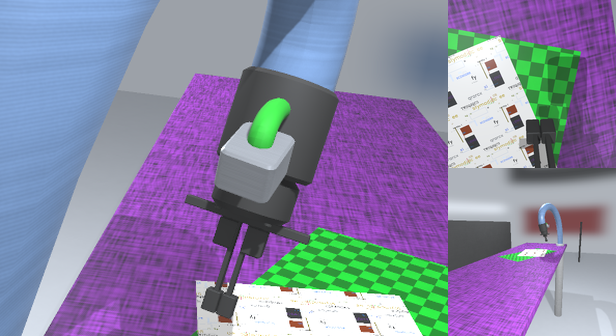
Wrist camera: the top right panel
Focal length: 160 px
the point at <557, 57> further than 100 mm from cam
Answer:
yep
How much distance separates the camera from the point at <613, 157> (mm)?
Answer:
Approximately 258 mm.
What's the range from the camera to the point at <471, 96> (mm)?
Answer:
Somewhere near 203 mm.
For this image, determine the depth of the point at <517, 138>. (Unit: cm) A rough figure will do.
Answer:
22 cm, roughly.
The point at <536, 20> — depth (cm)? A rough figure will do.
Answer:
It's roughly 20 cm from the lens.
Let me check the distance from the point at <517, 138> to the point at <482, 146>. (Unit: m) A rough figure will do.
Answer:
~0.05 m
